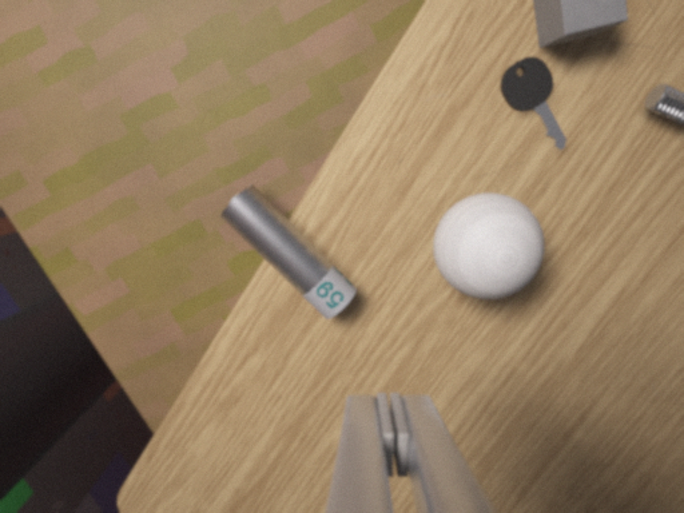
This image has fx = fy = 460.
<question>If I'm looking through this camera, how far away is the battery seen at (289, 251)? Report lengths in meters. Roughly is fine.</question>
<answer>0.21 m</answer>
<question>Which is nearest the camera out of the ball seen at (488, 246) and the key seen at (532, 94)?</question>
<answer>the ball</answer>
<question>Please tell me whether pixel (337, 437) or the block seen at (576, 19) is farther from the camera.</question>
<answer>pixel (337, 437)</answer>
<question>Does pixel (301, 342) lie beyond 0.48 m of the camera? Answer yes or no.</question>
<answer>no</answer>
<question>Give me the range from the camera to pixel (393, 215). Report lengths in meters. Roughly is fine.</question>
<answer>0.23 m</answer>
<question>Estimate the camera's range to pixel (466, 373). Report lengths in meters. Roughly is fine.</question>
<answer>0.24 m</answer>
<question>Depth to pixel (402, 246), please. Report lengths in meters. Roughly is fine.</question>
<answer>0.23 m</answer>
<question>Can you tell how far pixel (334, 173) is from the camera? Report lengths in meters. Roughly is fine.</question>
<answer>0.22 m</answer>
